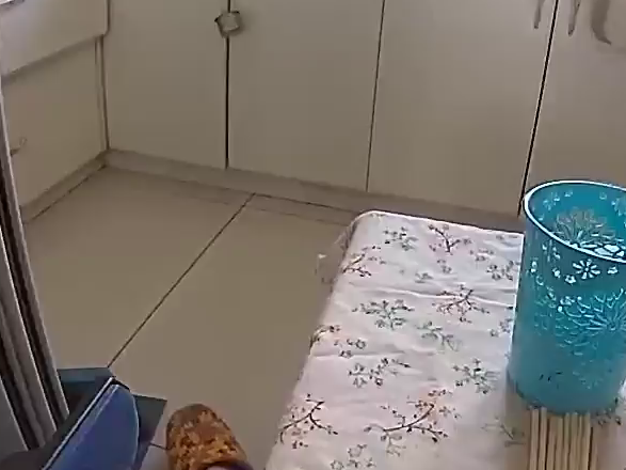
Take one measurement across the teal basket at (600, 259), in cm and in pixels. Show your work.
Actual size ≈ 18.9 cm
Edge pixels: (590, 411), (611, 185)
Size in the image = √((611 - 590)² + (411 - 185)²) = 227 px
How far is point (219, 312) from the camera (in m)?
1.259
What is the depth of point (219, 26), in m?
1.477
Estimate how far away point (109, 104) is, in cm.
162.9
